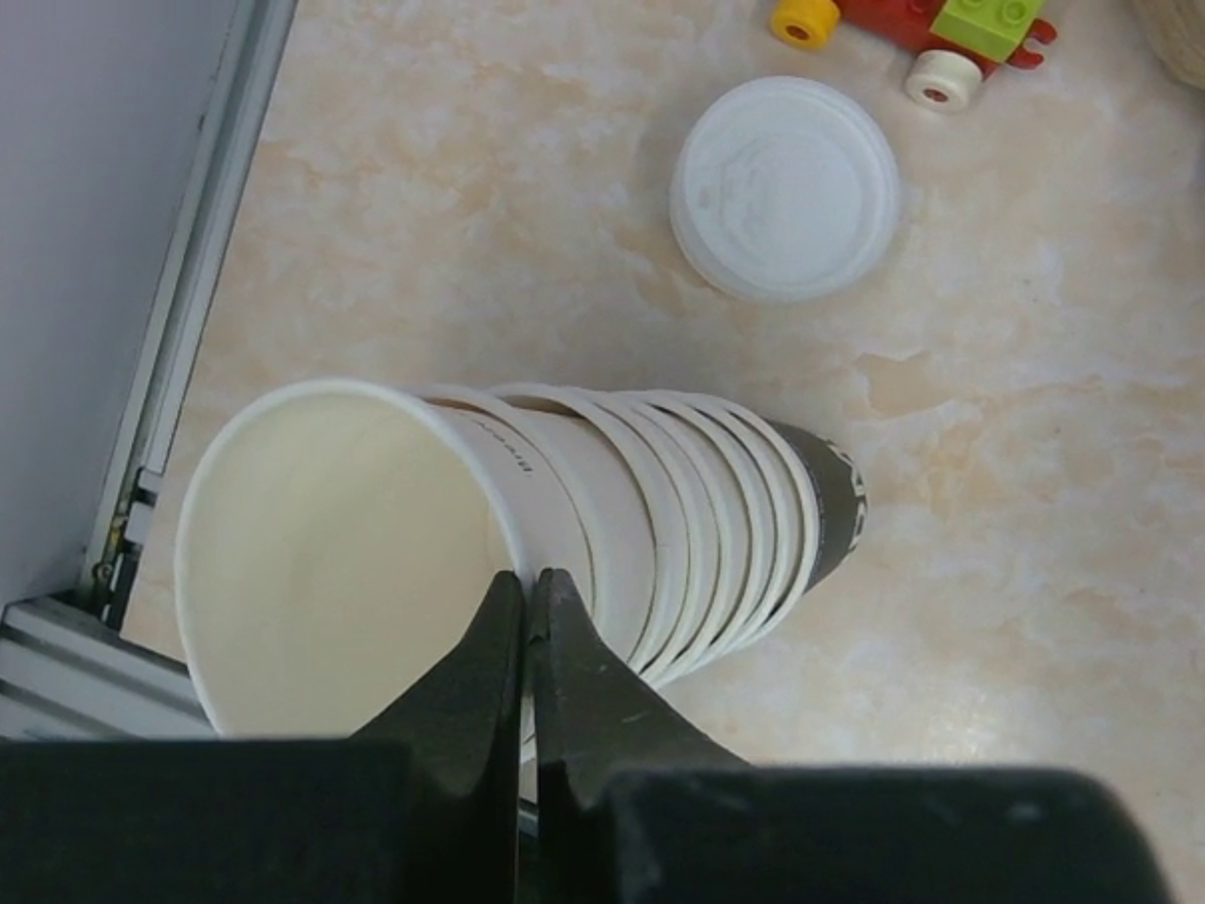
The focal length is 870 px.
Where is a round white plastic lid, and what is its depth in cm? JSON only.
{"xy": [785, 184], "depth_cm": 35.7}
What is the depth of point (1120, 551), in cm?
37.1
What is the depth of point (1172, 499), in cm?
36.6
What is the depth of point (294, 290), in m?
0.423
